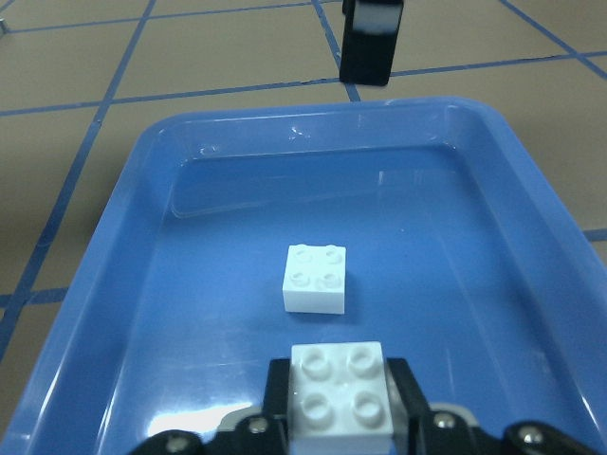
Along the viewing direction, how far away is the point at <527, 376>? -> Measured from the camera, the point at <527, 376> is 20.7 centimetres away.
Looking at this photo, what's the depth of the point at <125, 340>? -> The range from the camera to the point at <125, 340> is 23.2 centimetres.
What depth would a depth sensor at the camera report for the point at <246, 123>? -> Relative to the camera, the point at <246, 123> sits at a depth of 33.6 centimetres.
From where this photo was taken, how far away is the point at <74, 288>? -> The z-distance from the camera to the point at <74, 288> is 22.1 centimetres.
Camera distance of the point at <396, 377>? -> The point at <396, 377> is at a depth of 14.1 centimetres.
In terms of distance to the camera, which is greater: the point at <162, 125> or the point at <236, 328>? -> Measured from the camera, the farther of the point at <162, 125> and the point at <236, 328> is the point at <162, 125>.
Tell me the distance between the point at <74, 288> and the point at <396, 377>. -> The point at <74, 288> and the point at <396, 377> are 16.7 centimetres apart.
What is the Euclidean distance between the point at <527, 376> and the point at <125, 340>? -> Going straight from the point at <527, 376> to the point at <125, 340> covers 20.1 centimetres.
